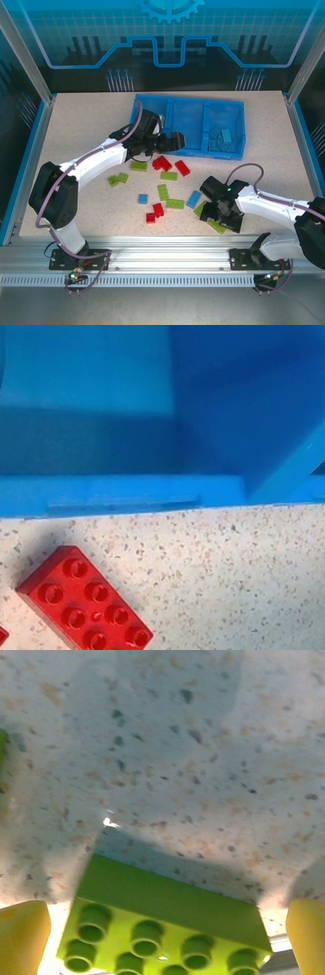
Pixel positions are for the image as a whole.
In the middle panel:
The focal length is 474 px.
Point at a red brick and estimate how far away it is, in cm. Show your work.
Position in the image: (86, 613)
Edges: (63, 638), (113, 589)
Size in pixels = √((113 − 63)² + (638 − 589)²) = 70 px
Real size ≈ 3.2 cm
Depth = focal length × real size / size in pixels = 474 × 3.2 / 70 = 21.7 cm
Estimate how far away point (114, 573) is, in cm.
25.2
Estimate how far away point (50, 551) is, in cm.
23.3
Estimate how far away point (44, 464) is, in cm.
23.1
